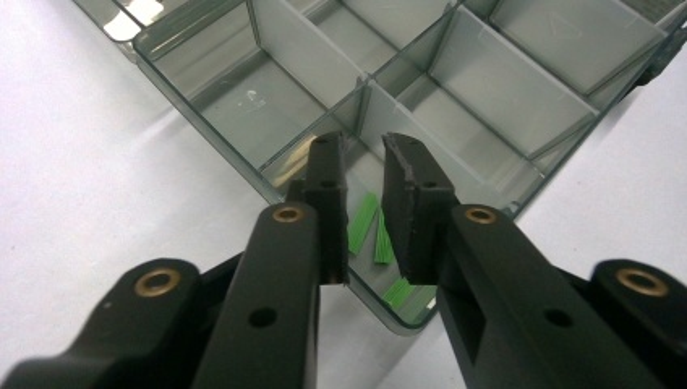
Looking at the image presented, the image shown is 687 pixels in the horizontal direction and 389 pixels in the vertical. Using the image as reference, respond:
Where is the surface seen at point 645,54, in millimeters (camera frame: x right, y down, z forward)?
(116, -54, 134)

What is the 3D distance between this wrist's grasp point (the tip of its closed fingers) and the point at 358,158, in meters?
0.046

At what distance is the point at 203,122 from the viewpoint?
110 mm

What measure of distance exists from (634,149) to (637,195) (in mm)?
23

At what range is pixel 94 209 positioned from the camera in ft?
0.456

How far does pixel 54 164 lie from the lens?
0.471 ft

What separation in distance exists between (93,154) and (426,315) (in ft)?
0.478

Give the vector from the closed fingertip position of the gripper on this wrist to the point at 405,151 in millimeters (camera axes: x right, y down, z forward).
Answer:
(12, -7, -13)

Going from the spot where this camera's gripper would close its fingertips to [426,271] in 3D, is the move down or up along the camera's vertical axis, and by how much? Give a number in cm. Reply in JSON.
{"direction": "down", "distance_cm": 2.4}

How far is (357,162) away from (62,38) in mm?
150

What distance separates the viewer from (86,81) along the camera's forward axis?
0.513 feet

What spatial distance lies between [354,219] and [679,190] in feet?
0.486

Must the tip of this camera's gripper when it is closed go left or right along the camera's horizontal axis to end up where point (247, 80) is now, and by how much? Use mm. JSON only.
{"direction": "left", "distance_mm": 49}

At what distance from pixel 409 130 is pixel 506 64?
4.8 cm

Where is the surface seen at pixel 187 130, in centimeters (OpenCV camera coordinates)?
(-6.8, -2.8, 15.2)

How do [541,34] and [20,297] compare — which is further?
[541,34]

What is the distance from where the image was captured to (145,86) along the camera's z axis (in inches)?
6.20

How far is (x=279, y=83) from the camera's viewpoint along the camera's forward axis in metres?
0.161

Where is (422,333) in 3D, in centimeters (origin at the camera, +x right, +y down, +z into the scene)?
(3.0, 5.2, 13.2)

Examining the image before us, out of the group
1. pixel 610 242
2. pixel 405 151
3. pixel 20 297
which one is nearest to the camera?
pixel 405 151

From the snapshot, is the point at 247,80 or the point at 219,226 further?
the point at 247,80

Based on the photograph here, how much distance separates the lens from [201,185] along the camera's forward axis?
145mm

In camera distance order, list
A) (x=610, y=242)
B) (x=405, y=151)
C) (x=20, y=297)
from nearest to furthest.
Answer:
(x=405, y=151), (x=20, y=297), (x=610, y=242)

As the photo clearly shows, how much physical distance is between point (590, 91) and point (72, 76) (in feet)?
0.781

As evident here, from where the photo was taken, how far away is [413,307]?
13.2 centimetres

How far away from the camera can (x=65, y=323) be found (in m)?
0.126

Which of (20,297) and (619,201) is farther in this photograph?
(619,201)
